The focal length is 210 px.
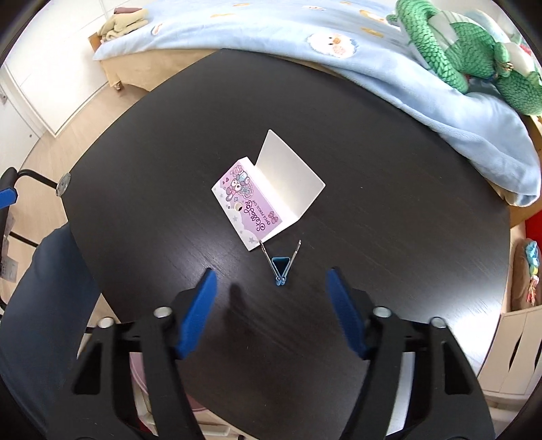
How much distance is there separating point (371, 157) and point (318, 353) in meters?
0.180

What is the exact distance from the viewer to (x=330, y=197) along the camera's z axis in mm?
167

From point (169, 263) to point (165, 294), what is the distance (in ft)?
0.084

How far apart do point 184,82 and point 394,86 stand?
308 mm

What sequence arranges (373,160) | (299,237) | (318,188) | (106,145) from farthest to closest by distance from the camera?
(106,145)
(373,160)
(299,237)
(318,188)

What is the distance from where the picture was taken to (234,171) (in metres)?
0.159

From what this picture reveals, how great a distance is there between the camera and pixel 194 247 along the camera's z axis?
15.4cm

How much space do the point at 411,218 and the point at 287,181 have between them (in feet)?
0.391

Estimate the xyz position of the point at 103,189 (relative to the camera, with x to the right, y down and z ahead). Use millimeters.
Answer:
(-192, -35, 181)

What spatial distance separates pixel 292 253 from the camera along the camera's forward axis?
15.1cm

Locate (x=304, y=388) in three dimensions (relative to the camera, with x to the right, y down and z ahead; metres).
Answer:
(0.024, 0.120, 0.111)

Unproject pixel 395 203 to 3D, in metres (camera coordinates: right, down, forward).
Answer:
(0.113, -0.015, 0.164)

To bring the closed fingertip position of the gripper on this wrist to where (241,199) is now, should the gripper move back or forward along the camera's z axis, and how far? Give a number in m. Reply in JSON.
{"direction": "forward", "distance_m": 0.025}

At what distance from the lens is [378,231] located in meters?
0.154

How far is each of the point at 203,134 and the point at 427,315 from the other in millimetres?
275

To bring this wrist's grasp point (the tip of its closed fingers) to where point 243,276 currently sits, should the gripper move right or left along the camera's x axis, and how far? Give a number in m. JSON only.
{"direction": "left", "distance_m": 0.020}

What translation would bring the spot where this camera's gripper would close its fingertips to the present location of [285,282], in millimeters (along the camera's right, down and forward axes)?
(10, 8, 13)

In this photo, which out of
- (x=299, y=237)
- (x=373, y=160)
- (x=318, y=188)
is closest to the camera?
(x=318, y=188)

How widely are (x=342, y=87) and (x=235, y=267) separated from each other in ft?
0.862

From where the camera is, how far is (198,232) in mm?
159

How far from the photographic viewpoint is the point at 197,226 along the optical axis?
161 mm

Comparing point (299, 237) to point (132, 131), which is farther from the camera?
point (132, 131)

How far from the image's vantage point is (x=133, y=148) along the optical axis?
20.1cm

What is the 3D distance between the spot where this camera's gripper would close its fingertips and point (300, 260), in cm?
2.9

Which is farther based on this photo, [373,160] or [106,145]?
[106,145]

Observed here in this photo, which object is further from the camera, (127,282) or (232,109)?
(232,109)

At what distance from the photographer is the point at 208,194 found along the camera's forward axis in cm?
17.1
